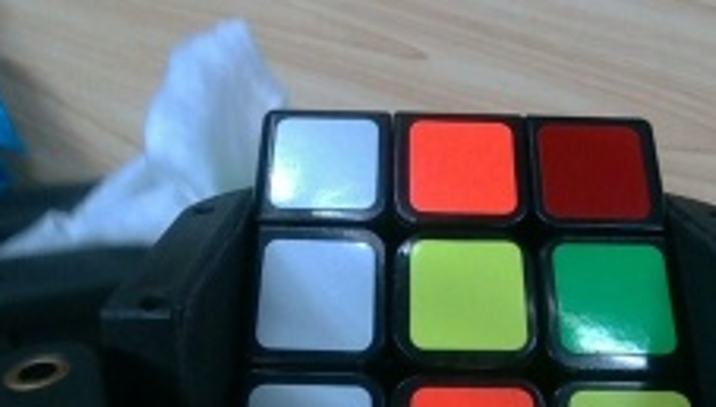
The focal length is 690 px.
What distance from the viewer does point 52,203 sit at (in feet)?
0.381

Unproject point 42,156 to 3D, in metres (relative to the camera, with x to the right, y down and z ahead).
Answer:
(-0.102, -0.015, 0.225)

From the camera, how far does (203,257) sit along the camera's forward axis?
7.4 cm

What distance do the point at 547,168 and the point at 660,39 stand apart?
0.156m

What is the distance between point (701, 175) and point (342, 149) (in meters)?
0.140

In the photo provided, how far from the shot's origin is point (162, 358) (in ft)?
0.214

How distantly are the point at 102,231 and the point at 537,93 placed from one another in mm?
147

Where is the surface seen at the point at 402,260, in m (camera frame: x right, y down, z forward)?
(0.005, 0.006, 0.077)

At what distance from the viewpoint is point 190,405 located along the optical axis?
0.223 feet

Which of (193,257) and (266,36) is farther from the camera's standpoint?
(266,36)

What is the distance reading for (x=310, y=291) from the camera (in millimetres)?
78

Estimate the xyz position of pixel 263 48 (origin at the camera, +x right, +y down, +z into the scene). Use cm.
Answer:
(-3.2, -5.3, 23.6)

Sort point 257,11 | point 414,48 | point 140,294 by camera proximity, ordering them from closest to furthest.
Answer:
point 140,294, point 414,48, point 257,11

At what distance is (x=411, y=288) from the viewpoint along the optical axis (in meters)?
0.076

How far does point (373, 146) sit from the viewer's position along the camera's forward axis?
8.4cm

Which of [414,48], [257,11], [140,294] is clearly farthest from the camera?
[257,11]

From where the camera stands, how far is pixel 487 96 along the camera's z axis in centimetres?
21.1

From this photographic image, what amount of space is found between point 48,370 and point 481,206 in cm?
4.8

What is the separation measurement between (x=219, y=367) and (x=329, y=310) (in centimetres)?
1.4

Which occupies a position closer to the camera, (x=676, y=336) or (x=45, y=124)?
(x=676, y=336)

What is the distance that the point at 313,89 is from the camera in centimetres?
22.3

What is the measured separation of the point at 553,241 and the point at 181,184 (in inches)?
2.04

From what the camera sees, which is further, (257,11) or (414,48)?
(257,11)
